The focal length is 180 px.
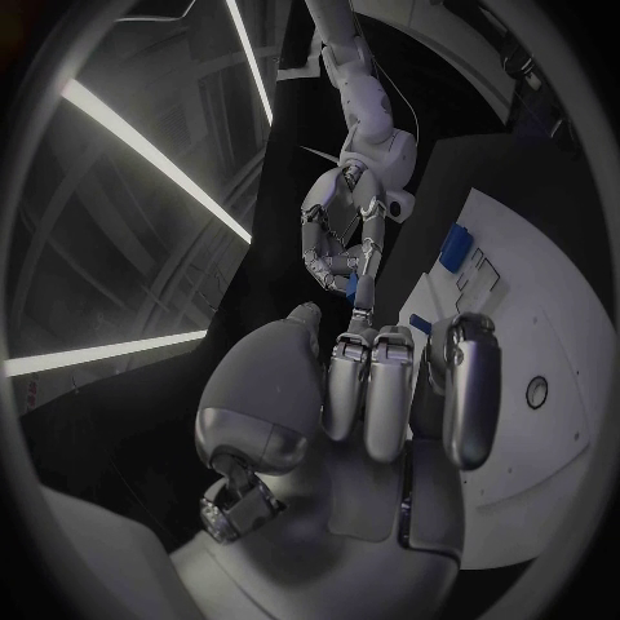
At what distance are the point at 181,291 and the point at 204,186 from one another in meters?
1.157

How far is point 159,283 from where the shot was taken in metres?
1.611

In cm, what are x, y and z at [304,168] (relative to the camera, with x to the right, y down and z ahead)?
(-6.1, -77.5, 102.3)

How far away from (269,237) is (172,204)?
147.8cm

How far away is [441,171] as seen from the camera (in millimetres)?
326

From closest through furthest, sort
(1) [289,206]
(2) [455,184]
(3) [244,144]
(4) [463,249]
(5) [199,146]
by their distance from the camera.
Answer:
(4) [463,249] → (2) [455,184] → (1) [289,206] → (5) [199,146] → (3) [244,144]

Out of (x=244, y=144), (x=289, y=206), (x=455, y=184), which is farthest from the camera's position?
(x=244, y=144)

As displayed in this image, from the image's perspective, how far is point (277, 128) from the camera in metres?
0.988

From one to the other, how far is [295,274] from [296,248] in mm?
154

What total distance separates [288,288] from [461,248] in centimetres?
120.1

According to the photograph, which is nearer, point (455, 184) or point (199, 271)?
point (455, 184)

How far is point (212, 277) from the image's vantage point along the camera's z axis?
7.898 ft

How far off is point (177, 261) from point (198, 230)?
0.403 metres

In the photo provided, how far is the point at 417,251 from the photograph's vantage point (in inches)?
15.56

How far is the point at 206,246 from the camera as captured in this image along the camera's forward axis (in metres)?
2.056

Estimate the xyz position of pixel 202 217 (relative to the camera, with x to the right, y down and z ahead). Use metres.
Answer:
(-1.426, -0.974, 1.848)

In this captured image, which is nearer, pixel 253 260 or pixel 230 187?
pixel 253 260

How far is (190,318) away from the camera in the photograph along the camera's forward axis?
2.214 metres

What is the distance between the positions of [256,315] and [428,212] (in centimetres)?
124.3

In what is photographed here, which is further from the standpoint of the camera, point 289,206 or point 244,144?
point 244,144

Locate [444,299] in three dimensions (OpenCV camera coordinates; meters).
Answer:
(0.215, -0.017, 0.236)

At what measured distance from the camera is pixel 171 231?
163.2 centimetres

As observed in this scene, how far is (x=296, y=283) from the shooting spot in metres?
1.288
